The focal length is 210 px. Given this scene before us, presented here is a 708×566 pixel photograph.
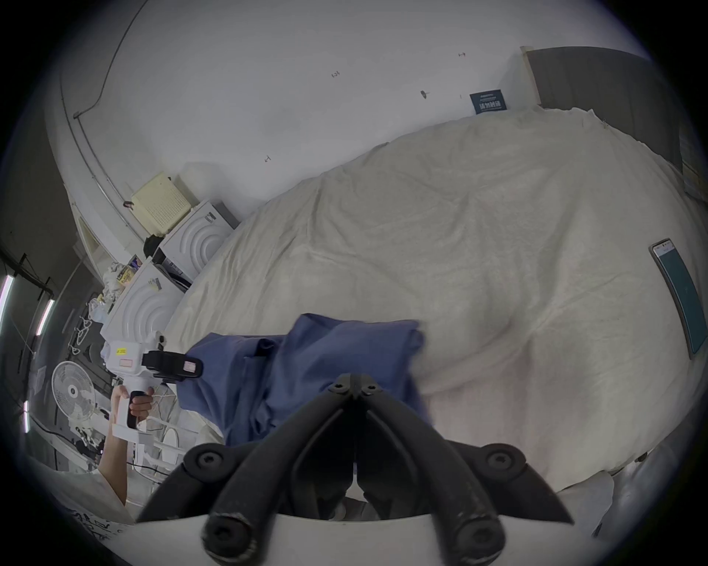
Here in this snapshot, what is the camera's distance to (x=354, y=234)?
0.397 meters

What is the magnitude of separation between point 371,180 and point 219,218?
136.8 cm

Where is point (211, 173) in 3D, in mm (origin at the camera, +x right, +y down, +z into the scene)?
(-1087, -844, 1222)

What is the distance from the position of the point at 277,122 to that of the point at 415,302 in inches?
49.87

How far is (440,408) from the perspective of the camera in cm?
15.1

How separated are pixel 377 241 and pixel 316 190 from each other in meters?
0.554

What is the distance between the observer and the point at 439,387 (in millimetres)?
164

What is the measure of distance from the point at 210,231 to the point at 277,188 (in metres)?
0.592

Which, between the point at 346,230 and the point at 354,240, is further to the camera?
the point at 346,230

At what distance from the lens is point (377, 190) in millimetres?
482

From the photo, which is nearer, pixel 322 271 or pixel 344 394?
pixel 344 394

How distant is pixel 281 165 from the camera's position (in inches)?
44.71

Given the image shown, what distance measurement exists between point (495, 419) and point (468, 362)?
0.191 ft

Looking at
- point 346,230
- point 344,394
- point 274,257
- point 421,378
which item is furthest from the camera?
point 274,257

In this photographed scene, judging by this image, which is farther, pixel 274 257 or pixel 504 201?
pixel 274 257

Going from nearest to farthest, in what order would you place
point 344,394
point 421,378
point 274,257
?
point 344,394 → point 421,378 → point 274,257

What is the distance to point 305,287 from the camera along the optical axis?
1.204 feet

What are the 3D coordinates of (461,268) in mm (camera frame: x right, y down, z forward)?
(130, -17, 231)

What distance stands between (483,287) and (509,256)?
56 millimetres

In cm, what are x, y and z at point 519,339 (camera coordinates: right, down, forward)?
(14.8, 5.1, 14.6)

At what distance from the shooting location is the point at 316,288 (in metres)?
0.350

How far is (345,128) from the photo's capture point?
90.8cm

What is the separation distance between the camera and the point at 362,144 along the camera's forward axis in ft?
3.141
